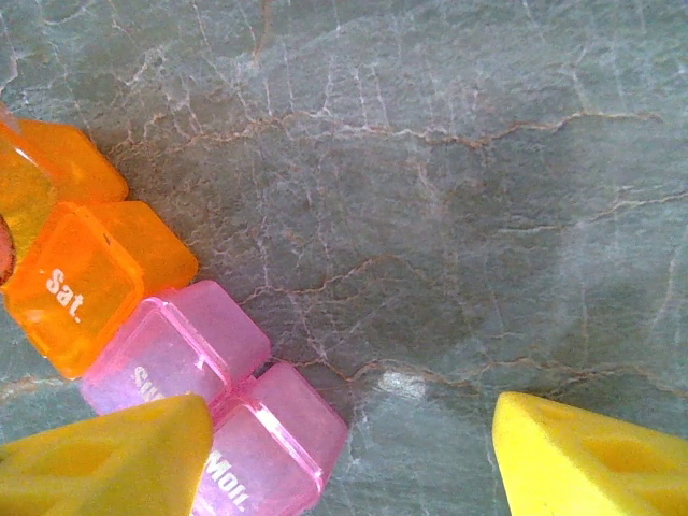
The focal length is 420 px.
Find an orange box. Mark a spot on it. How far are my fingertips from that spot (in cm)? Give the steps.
Where the fingertips would meet: at (350, 412), depth ≈ 9.3 cm
Orange box: at (99, 258), depth ≈ 9.4 cm
Ahead = object depth - fingertip depth = 9.4 - 9.3 = 0.1 cm
Right of the fingertips ≈ -5.6 cm
Down from the fingertips ≈ -3.4 cm
Distance = sqrt(ahead^2 + right^2 + down^2) = sqrt(0.1^2 + (-5.6)^2 + (-3.4)^2) = 6.6 cm
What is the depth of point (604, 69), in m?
0.076
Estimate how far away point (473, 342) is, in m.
0.094
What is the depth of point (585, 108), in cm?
7.8
